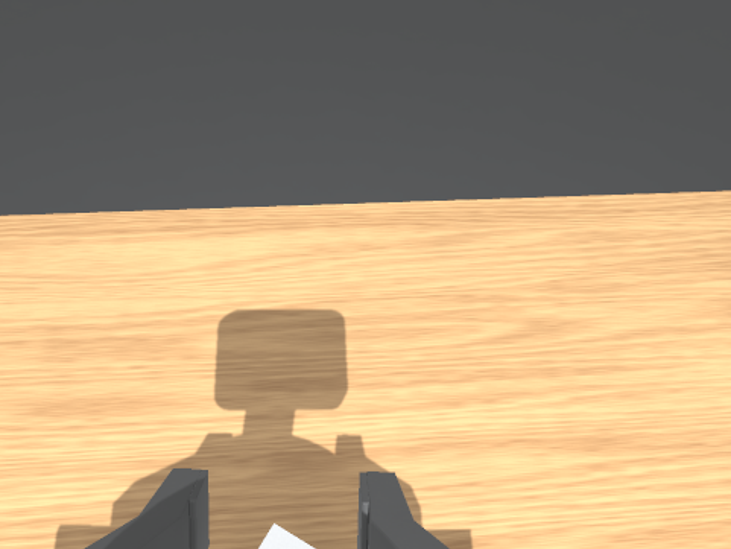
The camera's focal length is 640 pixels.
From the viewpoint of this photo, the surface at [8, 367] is 0.25m away.
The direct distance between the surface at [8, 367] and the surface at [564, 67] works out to 1.37m.
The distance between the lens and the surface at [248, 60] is 1.35m.
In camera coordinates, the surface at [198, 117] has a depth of 1.23m.
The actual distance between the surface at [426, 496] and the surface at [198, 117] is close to 1.12m.
